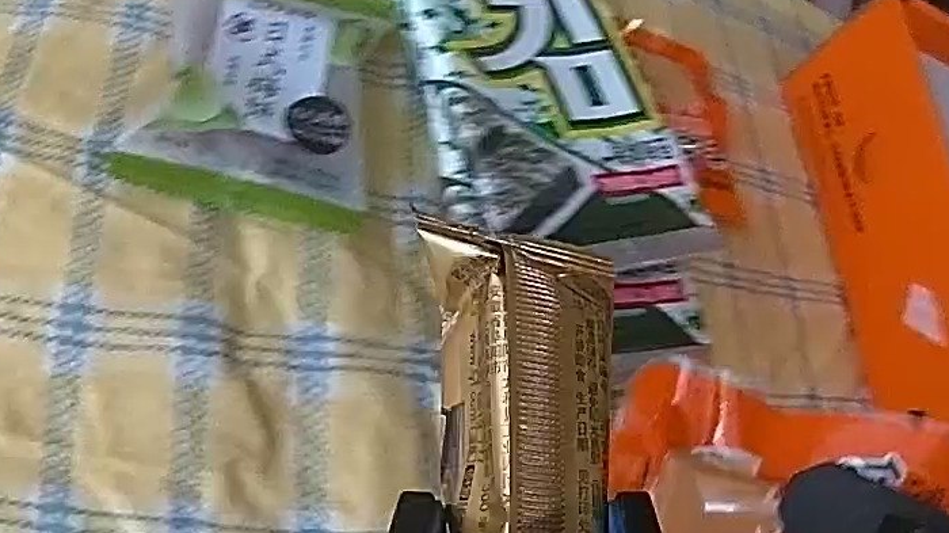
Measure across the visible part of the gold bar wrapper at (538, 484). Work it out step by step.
Real size ≈ 2.4 cm
Edge pixels: (440, 487), (603, 483)
Size in pixels = sqrt((603 - 440)^2 + (487 - 483)^2) = 163 px
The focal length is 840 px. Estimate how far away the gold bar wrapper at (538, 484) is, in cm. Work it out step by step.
Distance = focal length * real size / size in pixels = 840 * 2.4 / 163 = 12.4 cm
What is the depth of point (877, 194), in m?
0.293
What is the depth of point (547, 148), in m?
0.223
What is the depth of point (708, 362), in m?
0.242
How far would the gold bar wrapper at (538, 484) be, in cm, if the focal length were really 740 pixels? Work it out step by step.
Distance = focal length * real size / size in pixels = 740 * 2.4 / 163 = 10.9 cm
